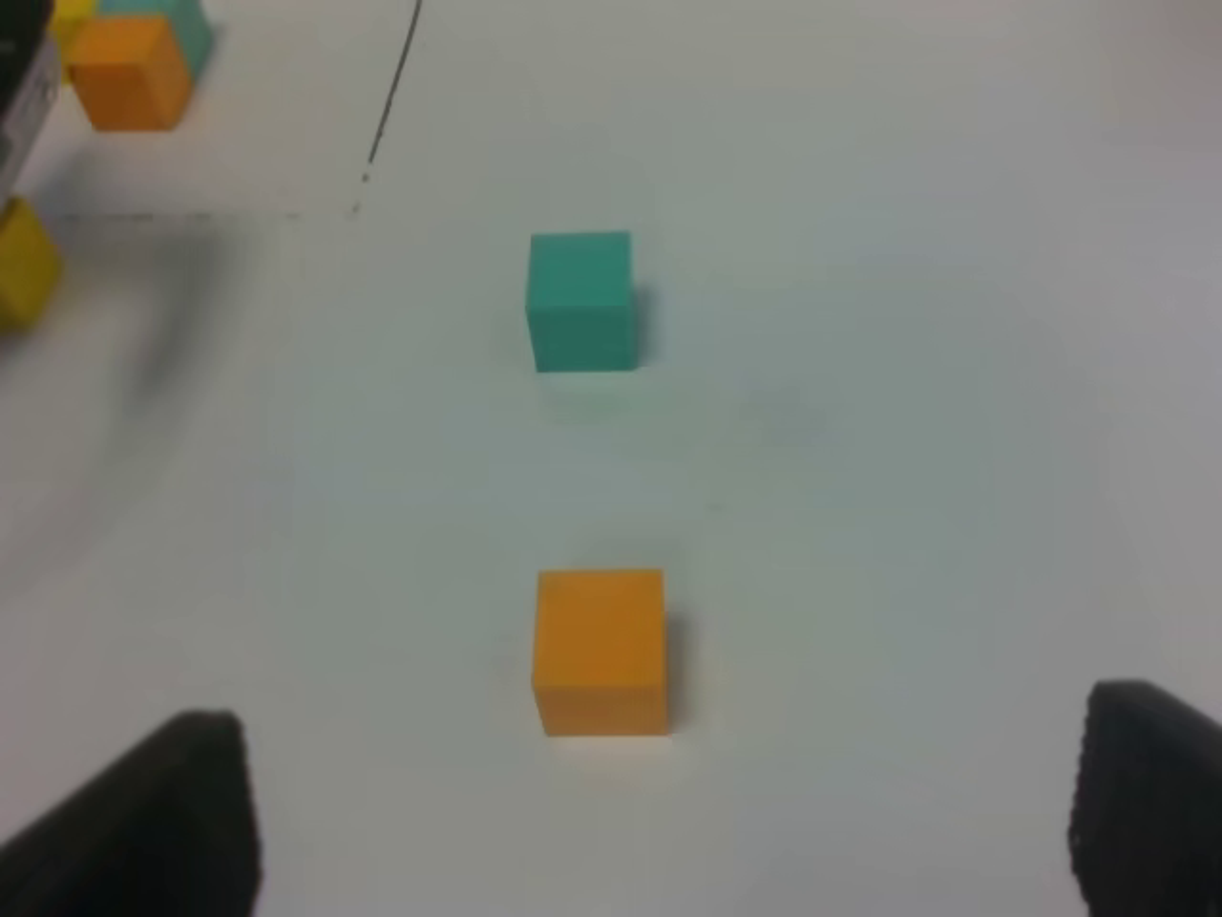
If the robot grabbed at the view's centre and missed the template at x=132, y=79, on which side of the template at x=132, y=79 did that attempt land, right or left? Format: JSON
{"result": "right"}
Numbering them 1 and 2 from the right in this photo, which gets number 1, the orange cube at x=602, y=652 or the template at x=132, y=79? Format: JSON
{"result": "the orange cube"}
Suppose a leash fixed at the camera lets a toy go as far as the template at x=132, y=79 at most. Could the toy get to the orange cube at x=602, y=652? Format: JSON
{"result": "yes"}
